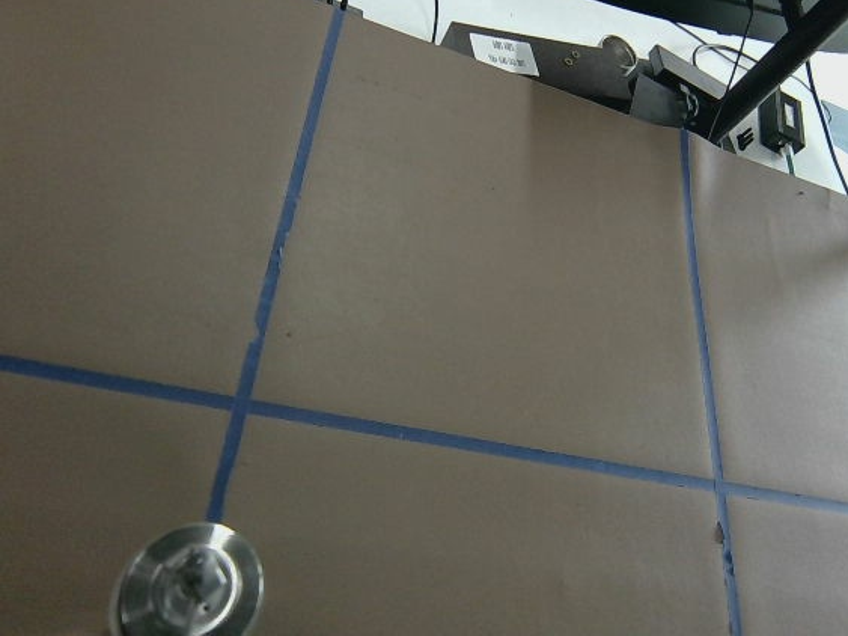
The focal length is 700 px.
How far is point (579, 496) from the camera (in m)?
0.544
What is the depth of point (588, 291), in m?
0.642
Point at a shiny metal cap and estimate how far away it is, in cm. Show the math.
Position in the image: (196, 582)
Endpoints: (121, 579), (262, 579)
Size in the image = 262 - 121 = 141 px
True size: about 5.3 cm
Depth = focal length * true size / size in the image = 700 * 5.3 / 141 = 26.3 cm
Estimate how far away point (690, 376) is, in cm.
64.7
